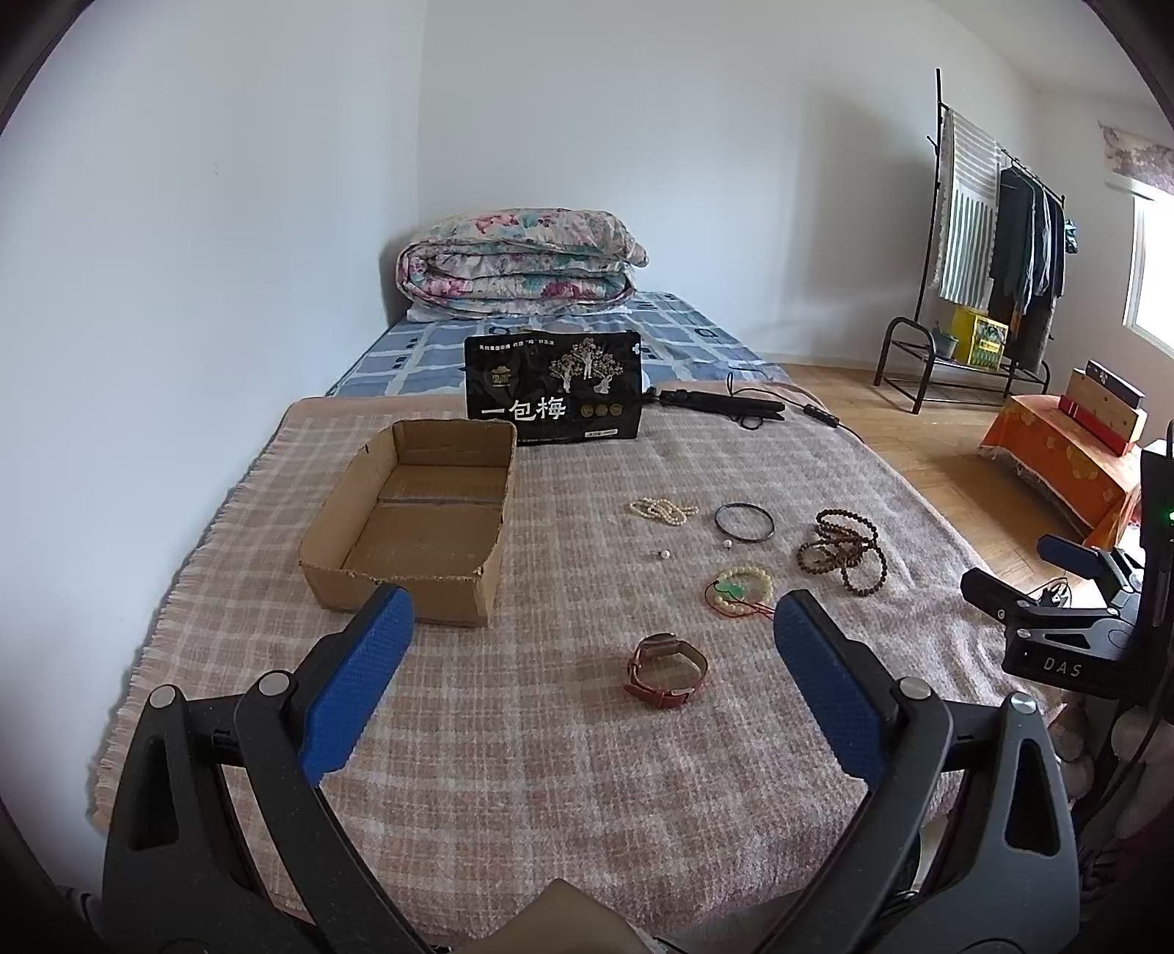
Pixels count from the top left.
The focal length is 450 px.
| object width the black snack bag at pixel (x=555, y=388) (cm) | 14.9 |
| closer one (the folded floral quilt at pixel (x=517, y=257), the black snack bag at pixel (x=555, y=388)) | black snack bag |
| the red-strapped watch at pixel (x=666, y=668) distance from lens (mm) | 326 |
